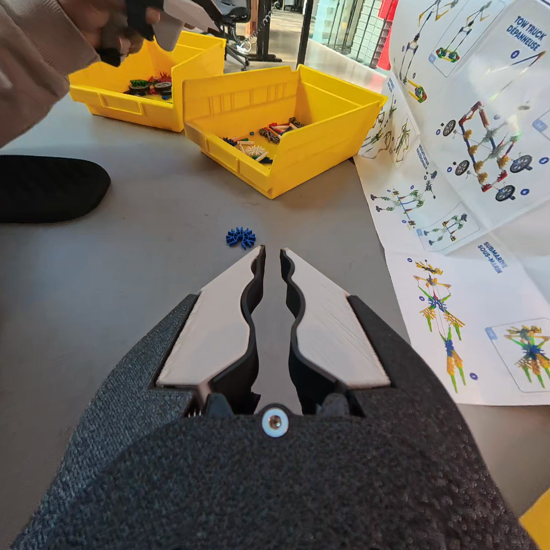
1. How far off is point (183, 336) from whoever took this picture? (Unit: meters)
Point (183, 336) sits about 0.077 meters away.
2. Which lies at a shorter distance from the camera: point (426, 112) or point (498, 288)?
Point (498, 288) is closer.
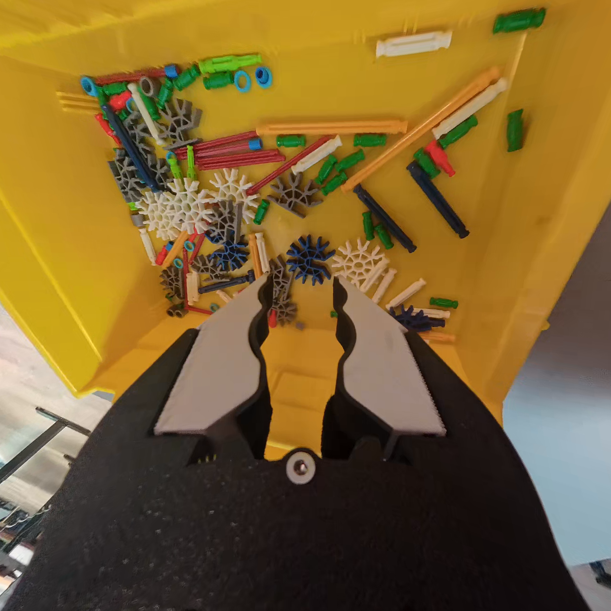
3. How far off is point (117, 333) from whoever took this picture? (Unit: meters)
Point (117, 333) sits about 0.211 meters away.
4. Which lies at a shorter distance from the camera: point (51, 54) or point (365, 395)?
Point (365, 395) is closer.
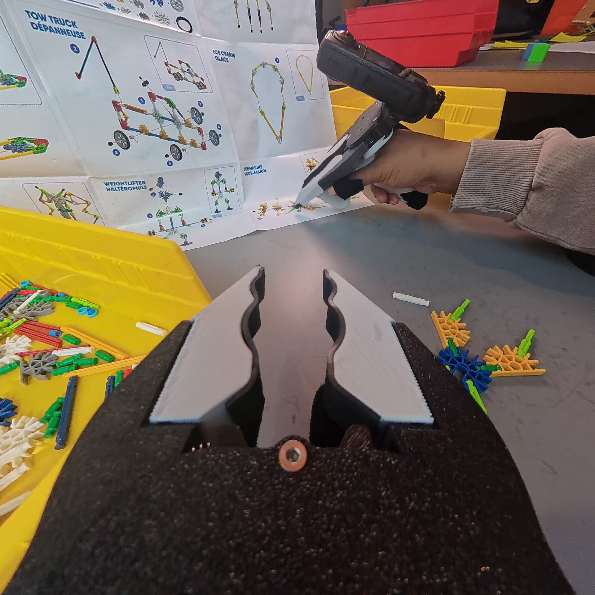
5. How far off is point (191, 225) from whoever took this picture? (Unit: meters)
Point (191, 225) sits about 0.370 meters away.
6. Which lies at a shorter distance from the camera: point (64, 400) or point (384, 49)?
Point (64, 400) is closer.
